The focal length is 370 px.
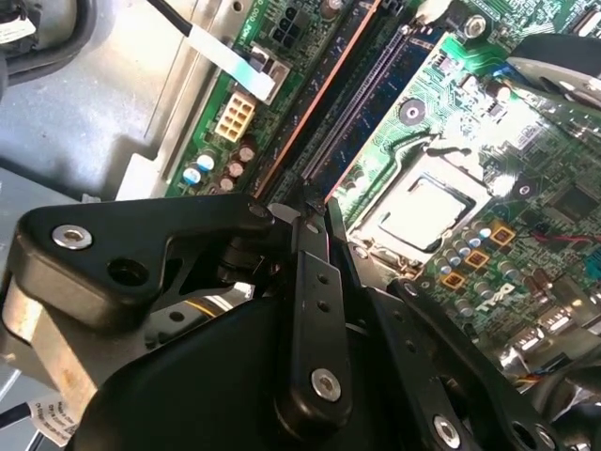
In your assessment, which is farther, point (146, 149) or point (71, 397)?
point (146, 149)

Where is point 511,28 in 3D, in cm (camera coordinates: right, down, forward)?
(8.6, -7.9, 14.8)

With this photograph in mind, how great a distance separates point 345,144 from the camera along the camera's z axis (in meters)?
0.16

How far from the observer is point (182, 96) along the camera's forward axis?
0.17m

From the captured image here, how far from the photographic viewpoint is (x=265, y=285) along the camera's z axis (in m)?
0.11

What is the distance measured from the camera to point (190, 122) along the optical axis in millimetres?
178

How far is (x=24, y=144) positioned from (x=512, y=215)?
259 millimetres

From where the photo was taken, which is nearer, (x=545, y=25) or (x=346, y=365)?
(x=346, y=365)

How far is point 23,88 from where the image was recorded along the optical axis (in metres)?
0.17

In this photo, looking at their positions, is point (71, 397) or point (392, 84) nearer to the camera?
point (71, 397)

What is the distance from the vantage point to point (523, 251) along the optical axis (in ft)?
0.69

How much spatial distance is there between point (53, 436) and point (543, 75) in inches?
7.81

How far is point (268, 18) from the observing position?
0.475 ft

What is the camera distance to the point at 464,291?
0.23 metres

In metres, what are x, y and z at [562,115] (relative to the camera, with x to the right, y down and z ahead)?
(0.096, -0.040, 0.133)

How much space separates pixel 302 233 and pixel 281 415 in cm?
6.3

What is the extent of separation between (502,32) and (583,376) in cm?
16.6

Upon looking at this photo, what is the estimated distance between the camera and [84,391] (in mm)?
61

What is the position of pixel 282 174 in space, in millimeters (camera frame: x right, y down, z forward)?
(-8, -23, 171)

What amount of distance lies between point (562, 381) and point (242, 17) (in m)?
0.23

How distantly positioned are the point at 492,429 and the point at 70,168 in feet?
0.71

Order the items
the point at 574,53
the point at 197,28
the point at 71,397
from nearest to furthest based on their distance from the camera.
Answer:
1. the point at 71,397
2. the point at 574,53
3. the point at 197,28

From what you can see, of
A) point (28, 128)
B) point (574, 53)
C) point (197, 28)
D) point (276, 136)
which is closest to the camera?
point (574, 53)
